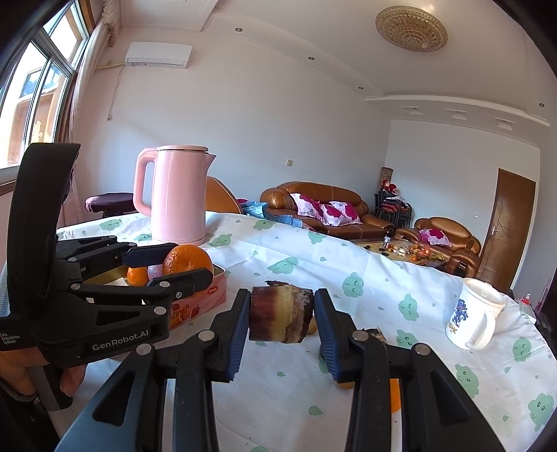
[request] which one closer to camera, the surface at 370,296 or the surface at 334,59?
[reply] The surface at 370,296
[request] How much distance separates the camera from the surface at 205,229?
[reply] 0.51 meters
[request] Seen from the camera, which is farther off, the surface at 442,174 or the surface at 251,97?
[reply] The surface at 442,174
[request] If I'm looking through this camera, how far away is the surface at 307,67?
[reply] 2.54 meters
